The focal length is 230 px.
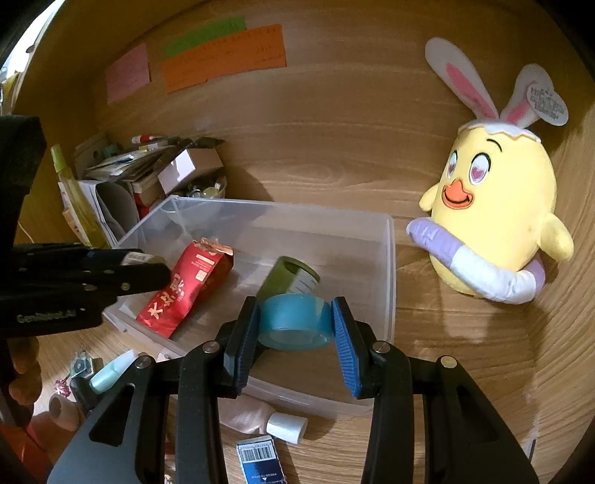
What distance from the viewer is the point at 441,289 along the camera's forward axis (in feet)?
0.681

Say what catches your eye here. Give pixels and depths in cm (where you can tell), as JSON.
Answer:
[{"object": "dark green bottle", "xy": [288, 277], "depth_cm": 18.1}, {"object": "yellow bunny-eared plush", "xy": [498, 219]}, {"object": "barcode box", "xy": [259, 462]}, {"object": "red packet", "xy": [186, 286], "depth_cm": 22.2}, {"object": "clear plastic bin", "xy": [389, 260]}, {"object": "blue tape roll", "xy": [294, 320], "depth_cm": 9.8}]

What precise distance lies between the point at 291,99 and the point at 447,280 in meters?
0.271

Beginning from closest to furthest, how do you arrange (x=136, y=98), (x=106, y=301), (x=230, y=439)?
1. (x=106, y=301)
2. (x=230, y=439)
3. (x=136, y=98)

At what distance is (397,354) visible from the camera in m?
0.068

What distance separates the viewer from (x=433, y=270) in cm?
22.9

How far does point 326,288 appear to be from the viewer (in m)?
0.228

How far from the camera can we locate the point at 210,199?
0.780 feet

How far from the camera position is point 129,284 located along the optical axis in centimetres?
11.1

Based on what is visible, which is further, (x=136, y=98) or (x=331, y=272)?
(x=136, y=98)

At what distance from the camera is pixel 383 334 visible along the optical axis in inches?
4.38

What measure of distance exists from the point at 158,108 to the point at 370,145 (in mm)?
344

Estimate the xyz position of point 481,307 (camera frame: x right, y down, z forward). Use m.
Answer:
(0.203, 0.065, 0.179)

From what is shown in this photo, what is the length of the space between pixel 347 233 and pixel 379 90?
17.7 centimetres

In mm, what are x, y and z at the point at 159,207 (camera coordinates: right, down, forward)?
(-158, -47, 238)

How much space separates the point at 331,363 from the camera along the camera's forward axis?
0.168m

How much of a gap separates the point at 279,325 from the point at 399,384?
0.192 ft

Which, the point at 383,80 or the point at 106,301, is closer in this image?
the point at 106,301
